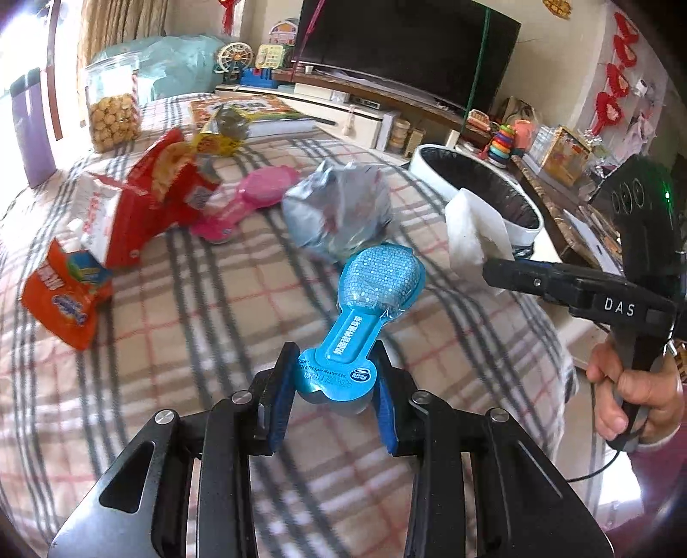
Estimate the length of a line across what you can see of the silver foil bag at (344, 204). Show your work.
Physical size ~ 6.7 cm
Endpoints: (290, 235), (386, 182)
Apparent size = sqrt((386 - 290)**2 + (235 - 182)**2) = 110 px
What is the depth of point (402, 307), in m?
0.123
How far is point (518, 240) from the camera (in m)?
0.240
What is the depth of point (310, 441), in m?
0.109
